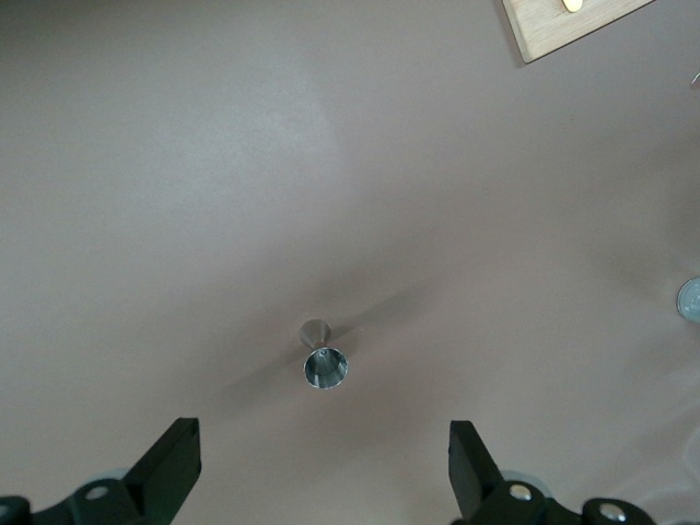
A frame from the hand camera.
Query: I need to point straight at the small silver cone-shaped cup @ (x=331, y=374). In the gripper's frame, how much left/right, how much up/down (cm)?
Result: The gripper should go 1.8 cm to the left and 11.0 cm down.
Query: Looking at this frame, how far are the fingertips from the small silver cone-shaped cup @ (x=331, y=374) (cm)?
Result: I estimate 39.2 cm.
